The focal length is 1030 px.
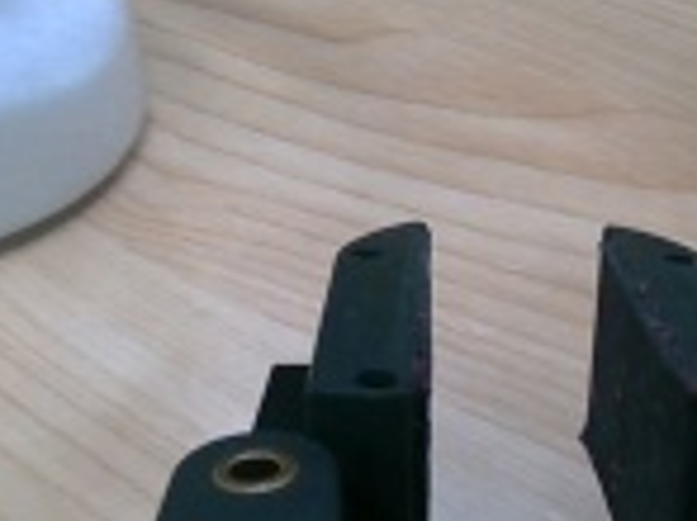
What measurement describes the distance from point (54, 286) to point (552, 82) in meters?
0.108

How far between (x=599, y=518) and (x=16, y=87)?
11.0 cm

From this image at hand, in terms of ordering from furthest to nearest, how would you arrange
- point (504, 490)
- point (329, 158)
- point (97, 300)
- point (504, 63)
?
1. point (504, 63)
2. point (329, 158)
3. point (97, 300)
4. point (504, 490)

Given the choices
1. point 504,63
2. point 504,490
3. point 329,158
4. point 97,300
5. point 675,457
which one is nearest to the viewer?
point 675,457

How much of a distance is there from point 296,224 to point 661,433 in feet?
0.368

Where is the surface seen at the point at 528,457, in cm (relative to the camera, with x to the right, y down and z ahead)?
(2.6, 2.9, 14.7)

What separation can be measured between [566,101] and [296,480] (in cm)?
15.5

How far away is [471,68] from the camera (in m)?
0.218

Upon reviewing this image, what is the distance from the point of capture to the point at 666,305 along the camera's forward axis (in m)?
0.086

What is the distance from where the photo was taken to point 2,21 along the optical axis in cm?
16.0

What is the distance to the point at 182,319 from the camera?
169 millimetres

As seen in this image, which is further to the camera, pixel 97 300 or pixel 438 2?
pixel 438 2

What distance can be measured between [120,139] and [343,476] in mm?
128

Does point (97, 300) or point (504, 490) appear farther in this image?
point (97, 300)

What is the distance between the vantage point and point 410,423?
0.074 meters

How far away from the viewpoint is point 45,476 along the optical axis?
14.8cm

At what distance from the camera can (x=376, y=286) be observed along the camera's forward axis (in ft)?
0.300

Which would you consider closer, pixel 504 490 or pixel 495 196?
pixel 504 490

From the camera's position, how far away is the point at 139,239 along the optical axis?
0.183 m

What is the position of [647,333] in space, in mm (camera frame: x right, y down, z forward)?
(25, 6, 83)

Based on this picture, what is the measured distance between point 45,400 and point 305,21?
0.364 ft

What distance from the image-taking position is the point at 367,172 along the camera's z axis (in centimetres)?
19.4

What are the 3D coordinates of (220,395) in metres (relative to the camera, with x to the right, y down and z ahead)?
(-0.019, 0.020, 0.157)
